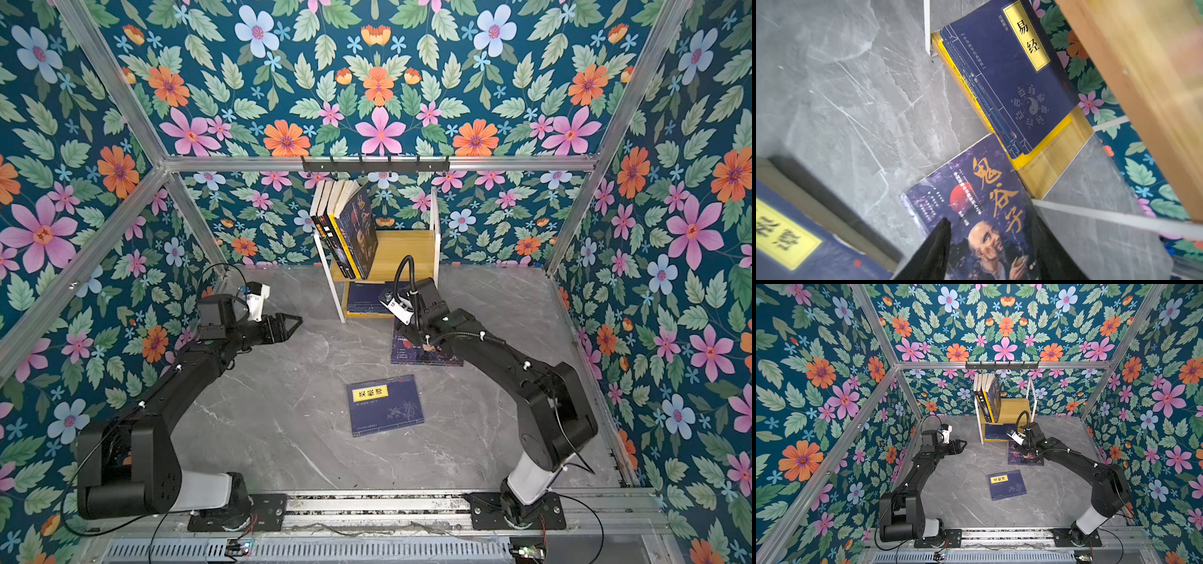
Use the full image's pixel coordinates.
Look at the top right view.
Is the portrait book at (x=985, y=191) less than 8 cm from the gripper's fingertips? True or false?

False.

